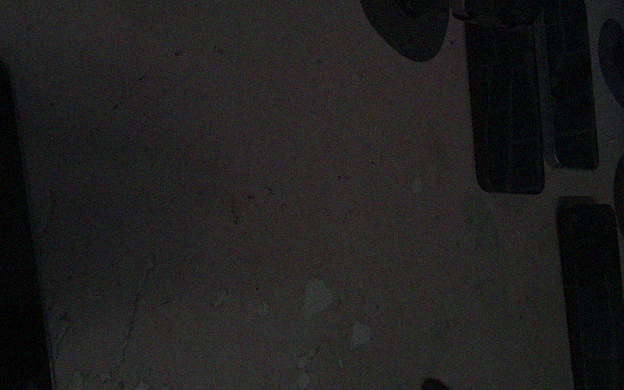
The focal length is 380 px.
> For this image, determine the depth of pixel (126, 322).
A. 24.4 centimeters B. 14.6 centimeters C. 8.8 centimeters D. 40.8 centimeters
B
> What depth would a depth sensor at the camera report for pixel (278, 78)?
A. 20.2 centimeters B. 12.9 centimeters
A
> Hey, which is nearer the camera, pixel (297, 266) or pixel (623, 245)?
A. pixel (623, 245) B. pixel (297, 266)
B
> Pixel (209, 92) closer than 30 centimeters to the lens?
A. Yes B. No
A
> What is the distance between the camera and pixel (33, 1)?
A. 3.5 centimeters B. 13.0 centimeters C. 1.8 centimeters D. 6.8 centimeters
B
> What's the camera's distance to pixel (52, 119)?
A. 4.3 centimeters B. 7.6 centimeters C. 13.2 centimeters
C
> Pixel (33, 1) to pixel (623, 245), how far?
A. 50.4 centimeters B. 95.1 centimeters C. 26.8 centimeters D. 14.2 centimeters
A
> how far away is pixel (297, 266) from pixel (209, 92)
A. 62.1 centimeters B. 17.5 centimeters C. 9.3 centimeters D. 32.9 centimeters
C
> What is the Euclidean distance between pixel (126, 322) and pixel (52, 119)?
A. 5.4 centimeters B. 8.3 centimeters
B
